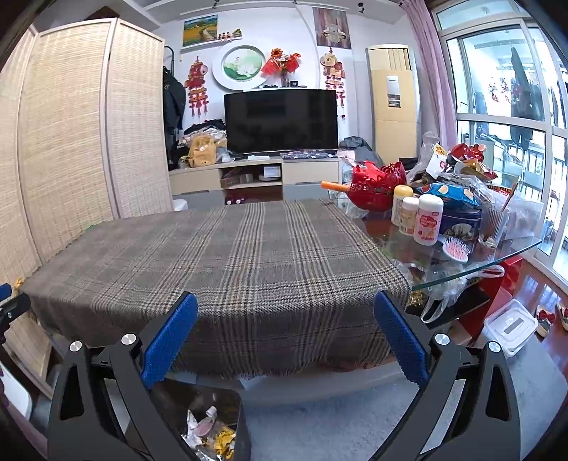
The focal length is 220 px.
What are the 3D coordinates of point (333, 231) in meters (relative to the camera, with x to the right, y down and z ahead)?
(0.115, -0.003, 0.487)

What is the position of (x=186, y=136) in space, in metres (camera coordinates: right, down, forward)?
(-0.889, -0.890, 1.731)

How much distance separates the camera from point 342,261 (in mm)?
368

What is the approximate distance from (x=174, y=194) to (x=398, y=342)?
1.904 m

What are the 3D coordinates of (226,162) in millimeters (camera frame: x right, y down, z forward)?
(-463, -576, 1674)

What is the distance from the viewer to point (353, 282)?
1.016 feet

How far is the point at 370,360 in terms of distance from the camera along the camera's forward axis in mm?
324

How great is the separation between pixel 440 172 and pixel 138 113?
4.467ft

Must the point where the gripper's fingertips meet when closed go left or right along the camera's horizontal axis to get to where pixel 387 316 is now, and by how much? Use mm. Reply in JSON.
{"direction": "right", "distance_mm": 49}

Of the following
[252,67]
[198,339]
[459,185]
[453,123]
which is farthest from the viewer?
[252,67]

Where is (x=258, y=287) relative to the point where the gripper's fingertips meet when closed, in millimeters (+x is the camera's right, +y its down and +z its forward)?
(-37, 44, 186)

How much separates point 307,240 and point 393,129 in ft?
5.823

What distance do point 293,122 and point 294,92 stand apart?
32.0 cm

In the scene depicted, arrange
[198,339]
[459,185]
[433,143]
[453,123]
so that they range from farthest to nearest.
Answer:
[433,143]
[453,123]
[459,185]
[198,339]

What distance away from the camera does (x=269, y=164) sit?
1671 mm

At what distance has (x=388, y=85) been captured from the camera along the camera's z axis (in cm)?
147.3

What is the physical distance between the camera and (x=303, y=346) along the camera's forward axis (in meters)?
0.307

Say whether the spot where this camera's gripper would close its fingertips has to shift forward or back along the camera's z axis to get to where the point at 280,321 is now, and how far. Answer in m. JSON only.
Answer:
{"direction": "forward", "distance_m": 0.148}

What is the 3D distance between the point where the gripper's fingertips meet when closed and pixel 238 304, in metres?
0.172

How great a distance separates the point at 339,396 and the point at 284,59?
8.076 ft

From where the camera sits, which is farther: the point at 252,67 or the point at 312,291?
the point at 252,67

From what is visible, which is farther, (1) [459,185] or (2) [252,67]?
(2) [252,67]

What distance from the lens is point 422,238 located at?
1.306 feet

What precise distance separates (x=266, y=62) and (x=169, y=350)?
2.379 metres

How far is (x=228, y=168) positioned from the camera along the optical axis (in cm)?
171.5

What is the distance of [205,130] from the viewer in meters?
1.711
